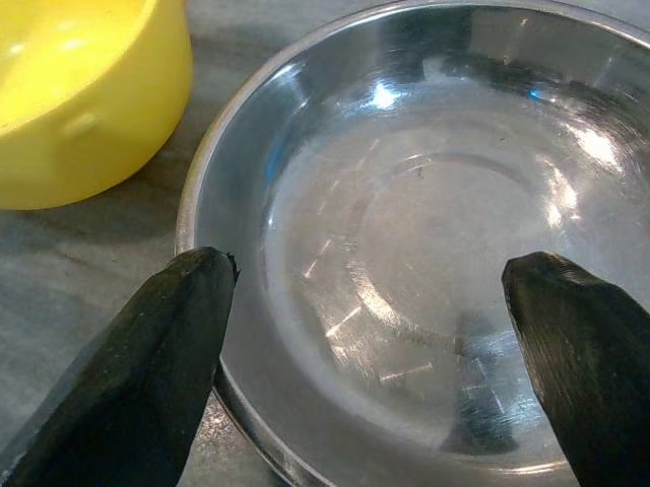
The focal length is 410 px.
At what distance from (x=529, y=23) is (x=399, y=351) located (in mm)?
116

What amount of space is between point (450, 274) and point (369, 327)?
3.1cm

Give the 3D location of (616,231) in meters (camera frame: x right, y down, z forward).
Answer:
(0.093, -0.002, 0.132)

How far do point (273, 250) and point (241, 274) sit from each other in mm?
16

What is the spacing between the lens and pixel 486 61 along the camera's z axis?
14.7 cm

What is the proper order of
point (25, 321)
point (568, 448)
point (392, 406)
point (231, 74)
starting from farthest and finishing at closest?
point (231, 74), point (25, 321), point (392, 406), point (568, 448)

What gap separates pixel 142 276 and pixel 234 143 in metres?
0.054

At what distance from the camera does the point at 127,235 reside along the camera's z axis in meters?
0.144

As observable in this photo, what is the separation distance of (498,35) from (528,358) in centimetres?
11.0

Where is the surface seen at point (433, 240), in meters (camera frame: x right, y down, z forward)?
(0.035, 0.001, 0.136)

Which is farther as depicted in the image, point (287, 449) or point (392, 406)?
point (392, 406)

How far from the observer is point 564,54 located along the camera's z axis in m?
0.140

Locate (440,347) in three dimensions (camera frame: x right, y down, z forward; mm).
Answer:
(34, 32, 122)

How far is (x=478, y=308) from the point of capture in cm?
12.6

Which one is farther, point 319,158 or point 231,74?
point 231,74

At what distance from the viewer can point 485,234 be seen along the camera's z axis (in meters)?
0.136

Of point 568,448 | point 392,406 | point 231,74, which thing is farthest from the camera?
point 231,74

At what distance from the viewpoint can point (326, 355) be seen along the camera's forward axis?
0.123 metres

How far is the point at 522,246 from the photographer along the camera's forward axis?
0.438ft

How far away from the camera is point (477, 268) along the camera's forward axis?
0.431 ft

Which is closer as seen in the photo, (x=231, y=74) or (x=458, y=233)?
(x=458, y=233)

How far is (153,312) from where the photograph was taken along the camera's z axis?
0.218 ft

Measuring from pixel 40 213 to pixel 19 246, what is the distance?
0.53 inches
